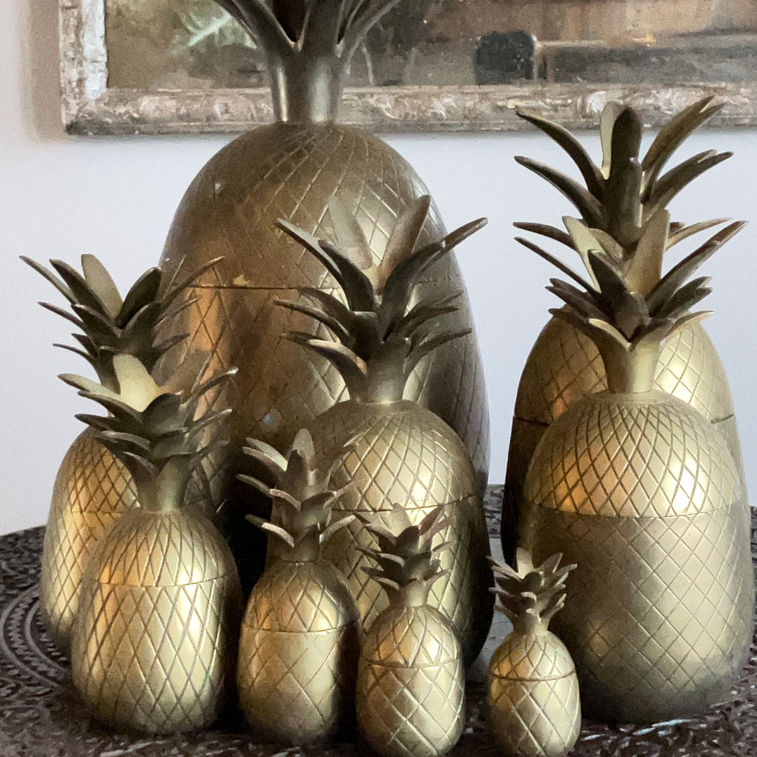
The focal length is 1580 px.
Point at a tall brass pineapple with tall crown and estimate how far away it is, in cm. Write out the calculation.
Position in the image: (642, 506)
Edges: (597, 238), (661, 718)
Size in the image = √((661 - 597)² + (718 - 238)²) = 484 px
Actual size ≈ 25.0 cm
Depth = focal length · actual size / size in the image = 1580 · 25.0 / 484 = 81.6 cm
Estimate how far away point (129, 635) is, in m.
0.796
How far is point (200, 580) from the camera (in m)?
0.805
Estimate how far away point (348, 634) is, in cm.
79.3
